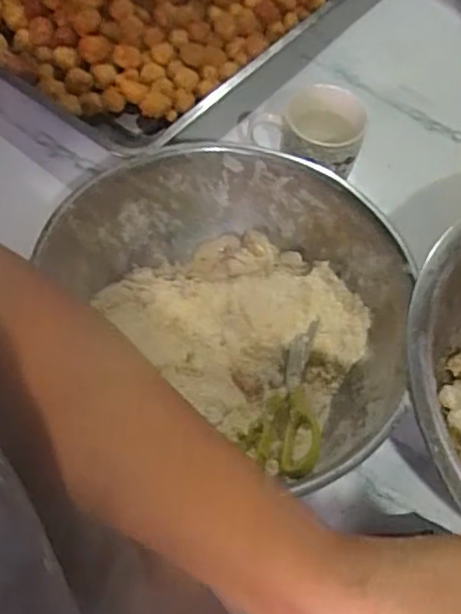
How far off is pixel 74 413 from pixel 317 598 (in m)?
0.121

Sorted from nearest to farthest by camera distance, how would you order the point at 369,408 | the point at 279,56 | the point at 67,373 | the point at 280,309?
the point at 67,373 < the point at 369,408 < the point at 280,309 < the point at 279,56

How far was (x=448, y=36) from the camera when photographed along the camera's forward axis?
97.7 centimetres

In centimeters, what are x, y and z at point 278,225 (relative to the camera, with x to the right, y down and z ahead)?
(4.7, -8.0, 64.6)

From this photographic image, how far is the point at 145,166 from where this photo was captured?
0.595 meters

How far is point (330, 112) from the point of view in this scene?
73.7 centimetres

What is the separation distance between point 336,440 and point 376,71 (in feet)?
1.886

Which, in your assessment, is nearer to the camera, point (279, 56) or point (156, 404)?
point (156, 404)

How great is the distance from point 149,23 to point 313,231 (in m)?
0.360

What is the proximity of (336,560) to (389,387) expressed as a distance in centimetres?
29.2

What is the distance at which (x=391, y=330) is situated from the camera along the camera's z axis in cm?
57.1

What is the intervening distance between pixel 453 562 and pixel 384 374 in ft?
1.009

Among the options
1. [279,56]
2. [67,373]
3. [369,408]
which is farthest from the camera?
[279,56]

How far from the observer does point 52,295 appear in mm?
309

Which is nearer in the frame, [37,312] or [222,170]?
[37,312]

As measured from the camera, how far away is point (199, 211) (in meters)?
0.648

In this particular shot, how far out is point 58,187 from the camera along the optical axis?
73.8 cm

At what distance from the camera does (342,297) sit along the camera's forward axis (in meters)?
0.612

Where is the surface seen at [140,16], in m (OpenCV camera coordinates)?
(-0.106, -0.349, 0.798)

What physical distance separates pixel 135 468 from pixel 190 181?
0.394 metres

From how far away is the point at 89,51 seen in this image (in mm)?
789

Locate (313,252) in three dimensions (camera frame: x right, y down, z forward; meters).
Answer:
(0.080, -0.053, 0.634)

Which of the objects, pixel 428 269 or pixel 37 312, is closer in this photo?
pixel 37 312
